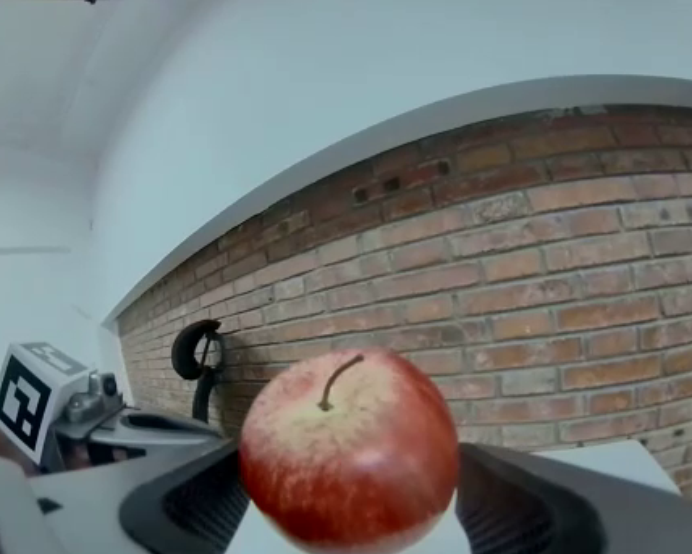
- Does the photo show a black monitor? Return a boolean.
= False
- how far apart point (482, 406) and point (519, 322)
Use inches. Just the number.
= 7.3
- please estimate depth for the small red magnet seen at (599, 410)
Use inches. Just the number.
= Not visible.
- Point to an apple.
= (350, 453)
